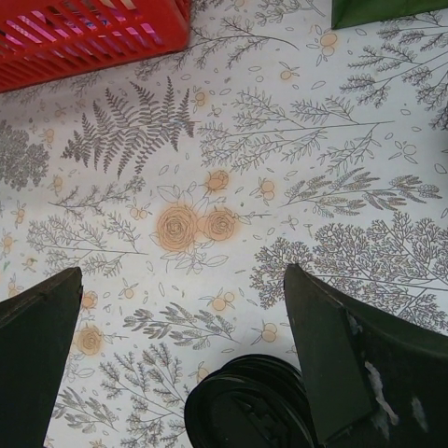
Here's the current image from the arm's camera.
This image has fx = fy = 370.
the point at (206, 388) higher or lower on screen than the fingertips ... Lower.
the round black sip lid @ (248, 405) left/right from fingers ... Right by 4.4 cm.
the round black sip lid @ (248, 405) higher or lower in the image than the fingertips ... Lower.
